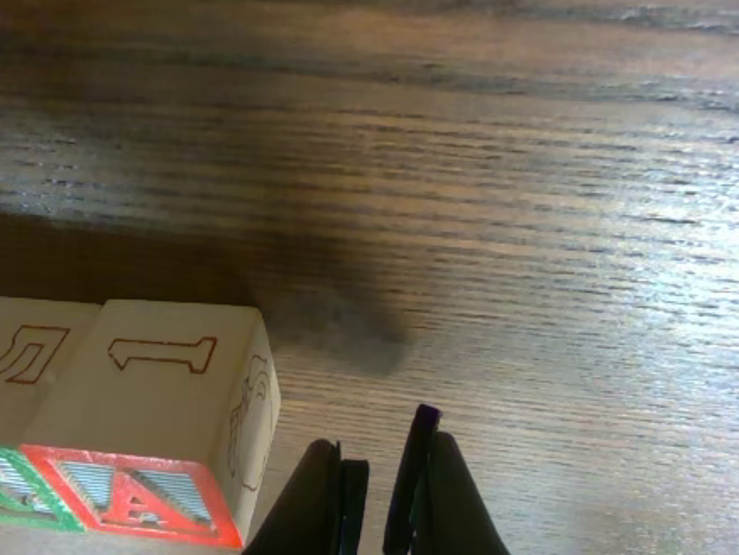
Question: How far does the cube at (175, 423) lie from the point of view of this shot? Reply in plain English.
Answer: It's about 3 inches away.

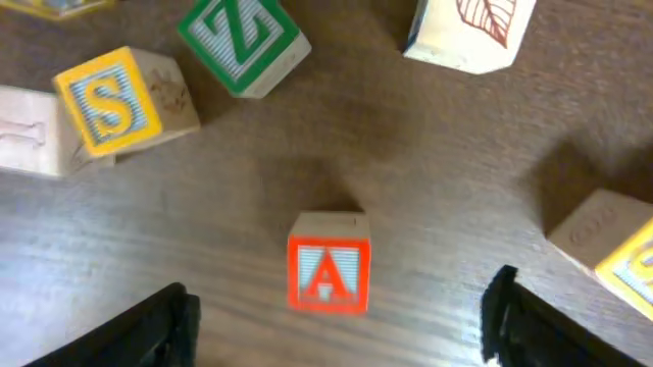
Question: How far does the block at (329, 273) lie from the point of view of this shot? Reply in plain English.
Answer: It's about 5 inches away.

